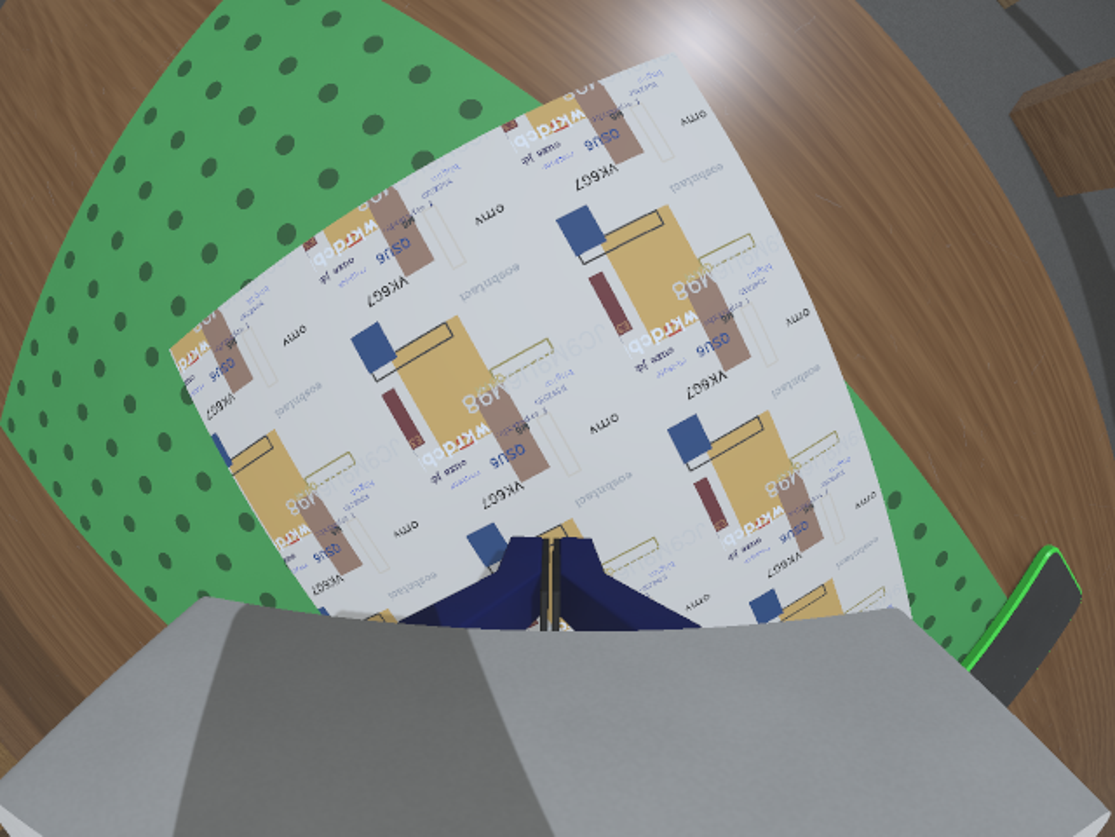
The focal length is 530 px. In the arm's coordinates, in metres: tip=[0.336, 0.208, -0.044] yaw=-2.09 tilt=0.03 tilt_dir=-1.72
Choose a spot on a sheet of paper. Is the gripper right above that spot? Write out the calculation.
Sheet of paper: pixel (553, 379)
Where the gripper would land: (549, 537)
Gap right in the image ≈ 0.001 m
Gap up in the image ≈ 0.052 m
Image right, in the arm's axes = (cos(yaw), sin(yaw)) = (cos(-2.09), sin(-2.09)) = (-0.496, -0.868)
Image up, in the arm's axes = (-sin(yaw), cos(yaw)) = (0.868, -0.496)
Move = gap right × image right + gap up × image up = 0.001 × (-0.496, -0.868) + 0.052 × (0.868, -0.496) = (0.045, -0.027) m
Goal = tip + move = (0.336, 0.208) + (0.045, -0.027) = (0.381, 0.181) m
Distance to move = √(0.045² + (-0.027)²) = 0.052 m
Lined up (within 0.02 m)? 0.052 ≥ 0.02, so no
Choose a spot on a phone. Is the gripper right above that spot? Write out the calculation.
Phone: pixel (1025, 626)
Where the gripper would land: (549, 537)
Gap right in the image ≈ 0.251 m
Gap up in the image ≈ -0.067 m
Image right, in the arm's axes = (cos(yaw), sin(yaw)) = (cos(-2.09), sin(-2.09)) = (-0.496, -0.868)
Image up, in the arm's axes = (-sin(yaw), cos(yaw)) = (0.868, -0.496)
Move = gap right × image right + gap up × image up = 0.251 × (-0.496, -0.868) + (-0.067) × (0.868, -0.496) = (-0.183, -0.185) m
Goal = tip + move = (0.336, 0.208) + (-0.183, -0.185) = (0.153, 0.023) m
Distance to move = √((-0.183)² + (-0.185)²) = 0.260 m
Lined up (within 0.02 m)? 0.260 ≥ 0.02, so no
